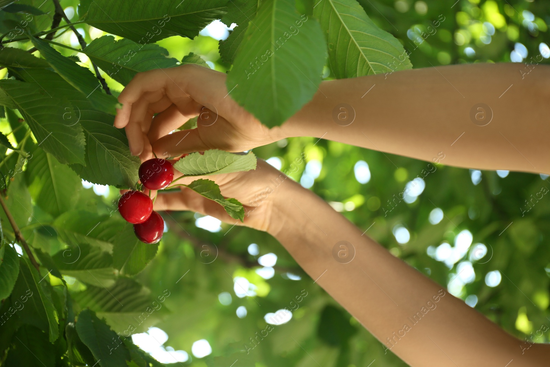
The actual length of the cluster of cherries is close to 0.055m.
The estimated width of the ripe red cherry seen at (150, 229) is 0.021m.
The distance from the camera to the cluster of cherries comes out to 0.342m.
